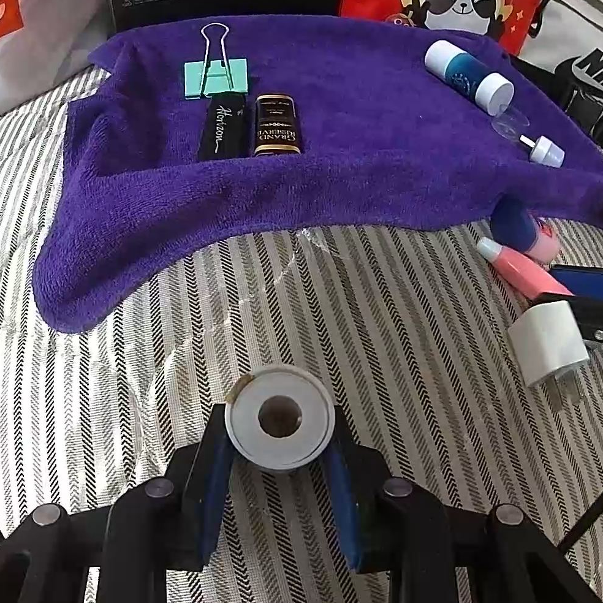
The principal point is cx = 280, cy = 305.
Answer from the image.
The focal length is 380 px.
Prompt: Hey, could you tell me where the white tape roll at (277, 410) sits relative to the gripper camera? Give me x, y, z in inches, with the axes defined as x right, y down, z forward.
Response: 0.0, 1.0, 4.2

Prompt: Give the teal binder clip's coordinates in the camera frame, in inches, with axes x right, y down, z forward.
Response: -1.8, -6.1, 8.0

